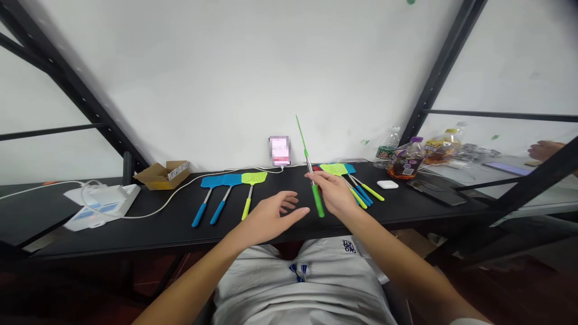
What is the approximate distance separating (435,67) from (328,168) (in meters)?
0.580

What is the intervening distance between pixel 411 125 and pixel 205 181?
0.917 metres

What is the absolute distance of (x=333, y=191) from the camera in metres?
0.273

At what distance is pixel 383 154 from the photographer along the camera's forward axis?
23.69 inches

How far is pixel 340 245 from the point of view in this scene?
444 millimetres

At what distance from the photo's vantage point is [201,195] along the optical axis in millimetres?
480

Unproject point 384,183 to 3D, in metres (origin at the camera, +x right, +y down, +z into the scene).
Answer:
(0.321, 0.093, 0.497)

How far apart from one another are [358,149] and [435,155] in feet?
1.042

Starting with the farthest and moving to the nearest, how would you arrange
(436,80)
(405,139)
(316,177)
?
(405,139), (436,80), (316,177)

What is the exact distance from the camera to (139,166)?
59.8 cm

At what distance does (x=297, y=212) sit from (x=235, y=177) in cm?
42.3

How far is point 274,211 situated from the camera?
0.241m

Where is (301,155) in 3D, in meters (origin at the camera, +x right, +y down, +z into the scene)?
(0.046, -0.045, 0.686)

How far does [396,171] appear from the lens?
53.9 cm

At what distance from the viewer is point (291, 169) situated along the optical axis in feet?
2.171

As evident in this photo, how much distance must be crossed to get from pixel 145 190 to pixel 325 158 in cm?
75.5

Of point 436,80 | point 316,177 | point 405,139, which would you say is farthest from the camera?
point 405,139

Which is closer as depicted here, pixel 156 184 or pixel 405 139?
pixel 156 184

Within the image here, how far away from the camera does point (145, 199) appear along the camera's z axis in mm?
485

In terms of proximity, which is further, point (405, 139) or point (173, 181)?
point (405, 139)

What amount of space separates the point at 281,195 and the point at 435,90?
0.733m

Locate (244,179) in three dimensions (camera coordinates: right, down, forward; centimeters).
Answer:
(-18.8, 8.7, 57.2)

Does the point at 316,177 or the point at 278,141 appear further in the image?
the point at 278,141
